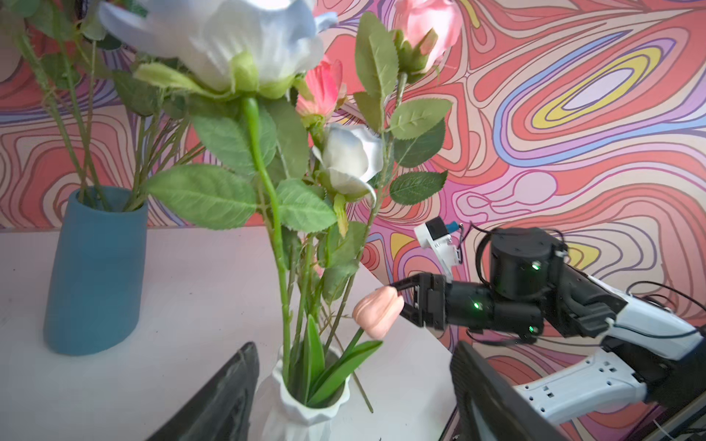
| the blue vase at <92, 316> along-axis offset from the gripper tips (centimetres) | 17.2 |
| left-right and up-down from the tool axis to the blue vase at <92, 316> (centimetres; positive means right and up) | [-34.5, -16.8] |
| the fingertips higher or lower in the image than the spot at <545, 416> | higher |
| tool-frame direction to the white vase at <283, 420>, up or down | down |
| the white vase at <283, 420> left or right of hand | left |
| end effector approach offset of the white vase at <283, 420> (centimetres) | 4.4 |
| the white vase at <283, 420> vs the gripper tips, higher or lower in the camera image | lower |
